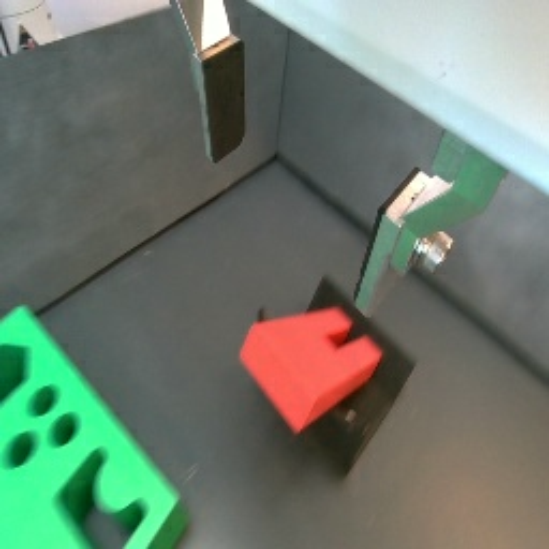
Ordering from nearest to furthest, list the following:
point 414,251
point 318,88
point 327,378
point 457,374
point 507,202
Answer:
point 414,251, point 327,378, point 457,374, point 507,202, point 318,88

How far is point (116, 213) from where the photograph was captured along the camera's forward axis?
0.432 meters

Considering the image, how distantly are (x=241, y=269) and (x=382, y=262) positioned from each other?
335 mm

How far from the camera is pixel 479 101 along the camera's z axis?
0.201 ft

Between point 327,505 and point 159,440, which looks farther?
point 159,440

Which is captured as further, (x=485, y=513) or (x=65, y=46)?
(x=65, y=46)

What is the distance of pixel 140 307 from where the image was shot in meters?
0.404

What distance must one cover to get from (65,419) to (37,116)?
0.271 m

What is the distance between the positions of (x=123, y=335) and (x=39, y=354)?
0.286 feet

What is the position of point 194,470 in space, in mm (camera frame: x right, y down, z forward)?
(-68, 135, 309)

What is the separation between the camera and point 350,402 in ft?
1.113

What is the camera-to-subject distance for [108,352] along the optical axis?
0.371 meters

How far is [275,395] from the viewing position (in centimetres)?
24.0

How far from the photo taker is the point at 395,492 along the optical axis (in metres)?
0.303

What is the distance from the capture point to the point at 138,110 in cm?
44.6

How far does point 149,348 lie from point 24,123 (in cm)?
24.2

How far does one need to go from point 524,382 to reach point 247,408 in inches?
11.89

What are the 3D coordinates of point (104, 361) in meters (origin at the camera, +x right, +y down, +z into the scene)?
(-0.179, 0.069, 0.365)

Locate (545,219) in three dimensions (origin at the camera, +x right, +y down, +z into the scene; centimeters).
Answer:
(31.2, -4.8, 37.3)

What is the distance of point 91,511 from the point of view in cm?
28.5

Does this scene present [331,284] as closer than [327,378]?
No

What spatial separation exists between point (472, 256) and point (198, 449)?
35.7 centimetres

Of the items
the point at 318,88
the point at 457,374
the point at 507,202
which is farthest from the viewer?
the point at 318,88
